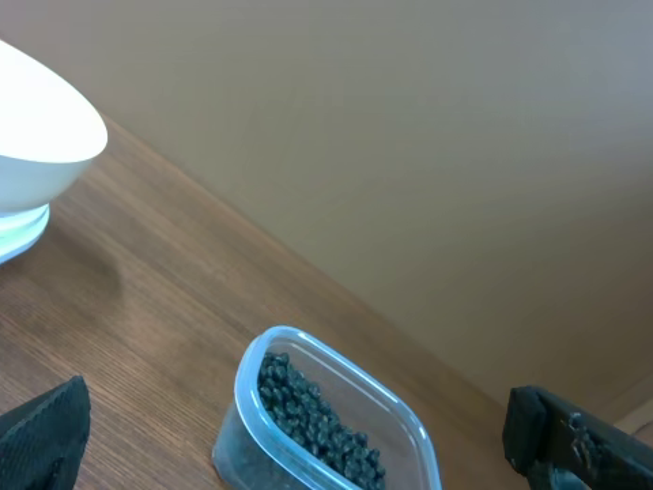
Where along the depth axis is pixel (470, 406), counting from the camera? [cm] Answer in a sentence. The range from the camera to pixel (470, 406) is 61.8 cm.
Farther one, pixel (535, 45) or pixel (554, 449)? Answer in a sentence. Of pixel (535, 45) and pixel (554, 449), the one with the larger depth is pixel (535, 45).
From the camera's point of view, which is nearer: pixel (157, 165) or pixel (236, 301)? Answer in a sentence. Of pixel (157, 165) and pixel (236, 301), the shallower in depth is pixel (236, 301).
From where this photo was taken, how far away is pixel (569, 214)? [cm] Answer in a sentence. The photo places pixel (569, 214) at a depth of 59.6 cm.
Estimate how far from the lens pixel (26, 422) is. [cm] Answer in a sentence. The scene depth at pixel (26, 422) is 7.1 cm.
how far apart pixel (470, 406) and pixel (157, 165)
[cm] Answer in a sentence. The real-world distance between pixel (470, 406) and pixel (157, 165) is approximately 53.5 cm.
Tell me how far it is between pixel (569, 214) and pixel (236, 301). [cm] Answer in a sentence. Measured point to point, pixel (569, 214) and pixel (236, 301) are 44.9 cm apart.
